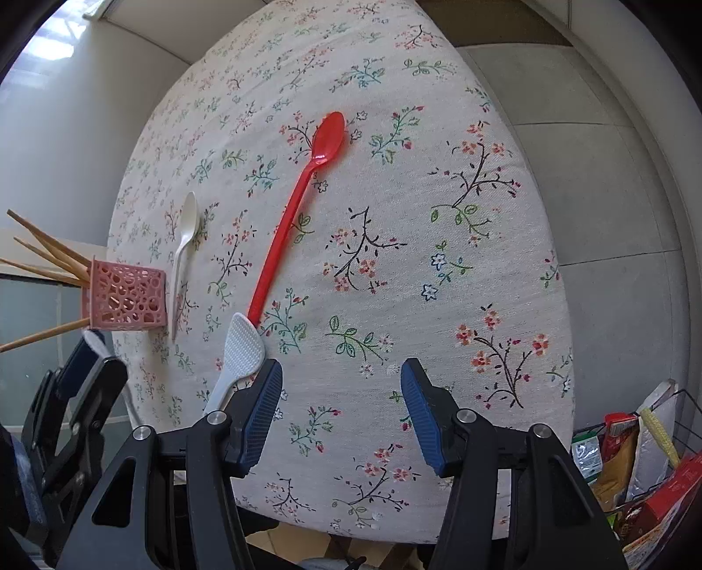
Could you estimate how far the surface at <354, 472> is from the camera?
(A) 313 millimeters
(B) 162 millimeters
(C) 608 millimeters
(D) 1178 millimeters
Answer: B
I need to know which of the surface at <527, 107> and the surface at <258, 235> is farther from the camera.
(A) the surface at <527, 107>
(B) the surface at <258, 235>
Answer: A
How much distance separates the camera from the surface at <229, 283>?
(A) 118 millimeters
(B) 221 millimeters
Answer: B
How far is the surface at <445, 380> from where the picture was taken?
(A) 141 millimeters
(B) 251 millimeters
Answer: A
How do the surface at <262, 480> and the surface at <456, 203> compare, which is closer to the camera?
(A) the surface at <456, 203>
(B) the surface at <262, 480>
Answer: A
Let me check the distance from the surface at <456, 203> to the surface at <527, 107>.
(A) 532 millimeters
(B) 998 millimeters
Answer: A
